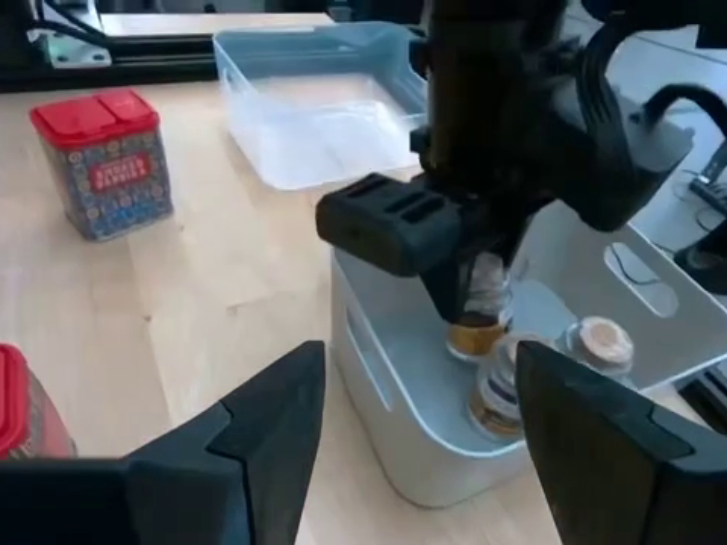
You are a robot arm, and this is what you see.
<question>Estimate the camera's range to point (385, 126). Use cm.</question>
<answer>42.9</answer>
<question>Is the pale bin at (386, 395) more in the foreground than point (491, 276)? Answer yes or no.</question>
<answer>Yes</answer>
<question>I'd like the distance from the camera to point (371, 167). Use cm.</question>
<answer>44.8</answer>
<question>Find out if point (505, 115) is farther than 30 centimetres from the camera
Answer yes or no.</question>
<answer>No</answer>
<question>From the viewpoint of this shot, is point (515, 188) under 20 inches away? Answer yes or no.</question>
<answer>Yes</answer>
